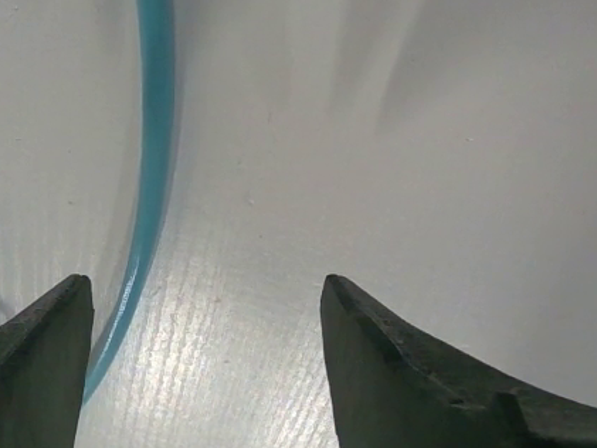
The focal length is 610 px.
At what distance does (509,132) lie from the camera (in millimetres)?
167

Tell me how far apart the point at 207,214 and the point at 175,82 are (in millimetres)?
42

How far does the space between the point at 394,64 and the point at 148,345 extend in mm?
129

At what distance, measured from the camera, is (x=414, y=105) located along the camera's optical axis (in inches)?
6.46

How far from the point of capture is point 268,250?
191mm

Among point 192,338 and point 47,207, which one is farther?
point 192,338

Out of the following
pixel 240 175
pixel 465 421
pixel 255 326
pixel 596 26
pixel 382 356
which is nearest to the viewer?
pixel 465 421

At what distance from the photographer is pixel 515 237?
0.602 ft

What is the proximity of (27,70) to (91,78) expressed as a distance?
0.02 metres

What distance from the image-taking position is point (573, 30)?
0.15m

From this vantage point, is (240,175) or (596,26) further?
(240,175)

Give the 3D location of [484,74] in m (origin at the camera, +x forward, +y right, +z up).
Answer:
(0.159, 0.045, 0.037)

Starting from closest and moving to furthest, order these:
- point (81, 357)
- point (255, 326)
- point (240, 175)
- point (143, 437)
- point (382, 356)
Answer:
point (382, 356) < point (81, 357) < point (240, 175) < point (255, 326) < point (143, 437)

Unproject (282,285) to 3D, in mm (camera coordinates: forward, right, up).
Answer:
(198, -6, -20)

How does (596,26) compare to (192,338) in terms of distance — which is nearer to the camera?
(596,26)

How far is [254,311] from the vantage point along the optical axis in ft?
0.67

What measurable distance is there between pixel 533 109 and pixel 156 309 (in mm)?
130

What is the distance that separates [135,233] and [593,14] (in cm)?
13.6

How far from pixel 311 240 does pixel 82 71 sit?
8.3 cm

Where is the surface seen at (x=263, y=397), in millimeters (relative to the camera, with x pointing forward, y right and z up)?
(226, -14, -64)

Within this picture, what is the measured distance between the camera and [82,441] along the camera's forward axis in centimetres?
24.9

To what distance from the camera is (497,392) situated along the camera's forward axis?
0.08 metres

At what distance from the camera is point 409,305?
0.653ft
